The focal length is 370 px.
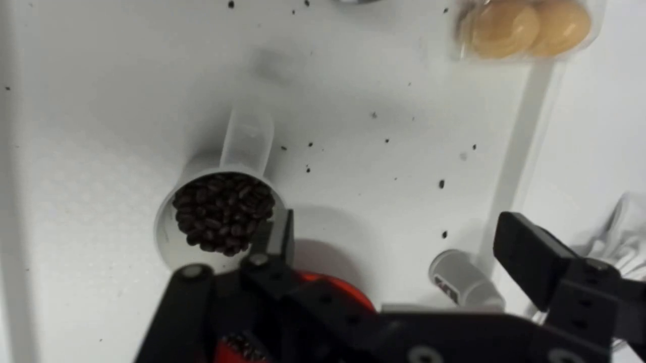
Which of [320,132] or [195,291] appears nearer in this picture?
[195,291]

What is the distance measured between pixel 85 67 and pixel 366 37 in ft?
0.691

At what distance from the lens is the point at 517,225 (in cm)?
14.1

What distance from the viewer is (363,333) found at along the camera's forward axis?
0.264ft

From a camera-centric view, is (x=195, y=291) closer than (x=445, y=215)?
Yes

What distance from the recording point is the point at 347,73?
31.0 cm

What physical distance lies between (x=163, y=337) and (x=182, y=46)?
237 mm

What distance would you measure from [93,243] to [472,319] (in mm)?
299

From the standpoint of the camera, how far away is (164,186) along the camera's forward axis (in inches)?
11.65

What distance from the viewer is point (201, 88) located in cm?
28.1

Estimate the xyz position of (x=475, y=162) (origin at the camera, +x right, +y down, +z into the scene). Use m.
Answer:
(0.154, -0.020, 0.373)

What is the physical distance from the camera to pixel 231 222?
267 mm

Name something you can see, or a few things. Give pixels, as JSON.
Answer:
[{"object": "bowl", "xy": [348, 289]}]

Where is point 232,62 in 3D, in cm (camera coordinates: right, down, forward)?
(-6.8, -9.1, 28.2)

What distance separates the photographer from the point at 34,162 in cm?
26.5

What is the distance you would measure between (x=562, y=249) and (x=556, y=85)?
12.60 inches

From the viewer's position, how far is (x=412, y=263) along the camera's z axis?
0.393 metres

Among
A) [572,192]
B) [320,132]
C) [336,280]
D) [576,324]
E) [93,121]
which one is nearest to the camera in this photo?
[576,324]
